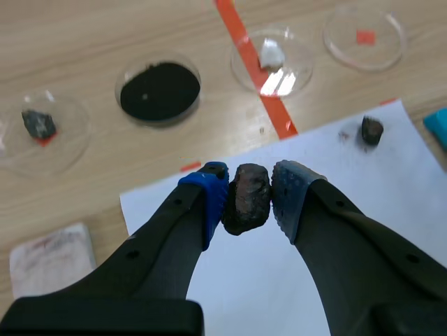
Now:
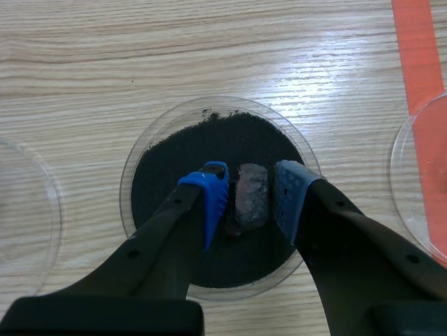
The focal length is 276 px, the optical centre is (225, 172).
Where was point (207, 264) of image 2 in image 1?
[160, 114]
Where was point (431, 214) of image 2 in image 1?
[255, 73]
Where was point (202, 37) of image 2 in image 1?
[139, 33]
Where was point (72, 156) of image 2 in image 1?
[89, 90]
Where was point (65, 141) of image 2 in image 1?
[85, 85]
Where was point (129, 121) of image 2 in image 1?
[113, 70]
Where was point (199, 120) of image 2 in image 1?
[144, 62]
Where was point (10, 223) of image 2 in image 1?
[65, 122]
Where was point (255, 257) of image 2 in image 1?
[181, 106]
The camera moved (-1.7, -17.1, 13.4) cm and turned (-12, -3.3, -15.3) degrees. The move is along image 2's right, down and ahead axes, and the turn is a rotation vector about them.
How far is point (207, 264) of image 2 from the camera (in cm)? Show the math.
Match in image 1: (160, 114)
Lens distortion: small
Corrected for the turn = (160, 114) rotated by (12, 3.3, 15.3) degrees = (199, 37)
Parallax in y = 37 - 264 = -227 px
Pixels from centre = 37 - 172 = -135 px
Depth = (focal length * move down - pixels from centre * move ahead) / parallax = (276 * (-17.1) - (-135) * 13.4) / (-227) = (-4719.6 - (-1809)) / (-227) = -2910.6 / (-227) = 12.8 cm
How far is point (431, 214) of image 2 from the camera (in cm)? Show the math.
Match in image 1: (255, 73)
Lens distortion: small
Corrected for the turn = (255, 73) rotated by (12, 3.3, 15.3) degrees = (311, 16)
Parallax in y = 16 - 214 = -198 px
Pixels from centre = 16 - 172 = -156 px
Depth = (focal length * move down - pixels from centre * move ahead) / parallax = (276 * (-17.1) - (-156) * 13.4) / (-198) = (-4719.6 - (-2090.4)) / (-198) = -2629.2 / (-198) = 13.3 cm
